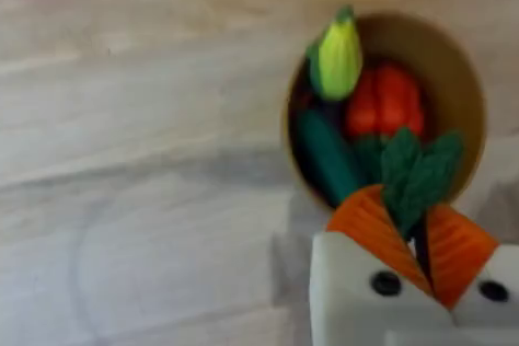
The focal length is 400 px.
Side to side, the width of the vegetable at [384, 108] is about 53 mm.
